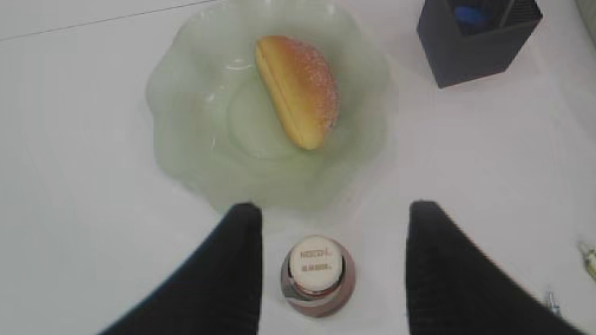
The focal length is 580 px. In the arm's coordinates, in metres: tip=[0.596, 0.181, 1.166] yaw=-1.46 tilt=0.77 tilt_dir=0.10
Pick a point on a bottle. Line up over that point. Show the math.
Bottle: at (318, 274)
Spot straight below the gripper: (324, 312)
Gap right in the image ≈ -0.005 m
Gap up in the image ≈ 0.018 m
Image right, in the arm's axes = (cos(yaw), sin(yaw)) = (cos(-1.46), sin(-1.46)) = (0.111, -0.994)
Image up, in the arm's axes = (-sin(yaw), cos(yaw)) = (0.994, 0.111)
Move = gap right × image right + gap up × image up = -0.005 × (0.111, -0.994) + 0.018 × (0.994, 0.111) = (0.017, 0.007) m
Target = tip + move = (0.596, 0.181) + (0.017, 0.007) = (0.613, 0.188) m
Length of the move = √(0.017² + 0.007²) = 0.018 m
Already lined up (within 0.02 m)? 0.018 < 0.02, so yes
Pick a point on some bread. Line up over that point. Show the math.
Bread: at (296, 91)
Spot straight below the gripper: (324, 312)
Gap right in the image ≈ -0.025 m
Gap up in the image ≈ 0.180 m
Image right, in the arm's axes = (cos(yaw), sin(yaw)) = (cos(-1.46), sin(-1.46)) = (0.111, -0.994)
Image up, in the arm's axes = (-sin(yaw), cos(yaw)) = (0.994, 0.111)
Move = gap right × image right + gap up × image up = -0.025 × (0.111, -0.994) + 0.180 × (0.994, 0.111) = (0.176, 0.045) m
Target = tip + move = (0.596, 0.181) + (0.176, 0.045) = (0.772, 0.226) m
Length of the move = √(0.176² + 0.045²) = 0.182 m
Already lined up (within 0.02 m)? 0.182 ≥ 0.02, so no
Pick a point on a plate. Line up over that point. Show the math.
Plate: at (188, 112)
Spot straight below the gripper: (324, 312)
Gap right in the image ≈ -0.126 m
Gap up in the image ≈ 0.172 m
Image right, in the arm's axes = (cos(yaw), sin(yaw)) = (cos(-1.46), sin(-1.46)) = (0.111, -0.994)
Image up, in the arm's axes = (-sin(yaw), cos(yaw)) = (0.994, 0.111)
Move = gap right × image right + gap up × image up = -0.126 × (0.111, -0.994) + 0.172 × (0.994, 0.111) = (0.157, 0.144) m
Target = tip + move = (0.596, 0.181) + (0.157, 0.144) = (0.753, 0.325) m
Length of the move = √(0.157² + 0.144²) = 0.213 m
Already lined up (within 0.02 m)? 0.213 ≥ 0.02, so no
